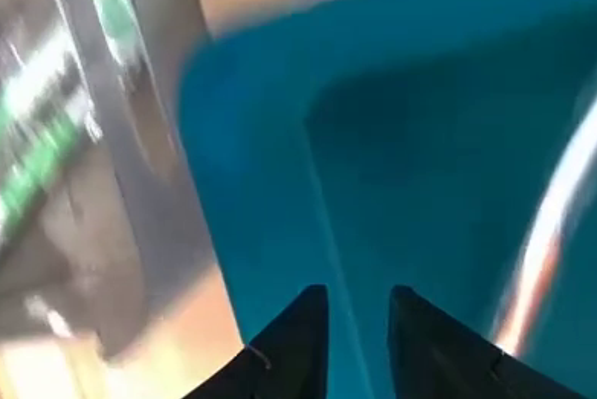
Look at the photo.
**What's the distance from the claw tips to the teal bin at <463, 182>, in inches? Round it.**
The Euclidean distance from the gripper fingertips to the teal bin at <463, 182> is 3 inches.

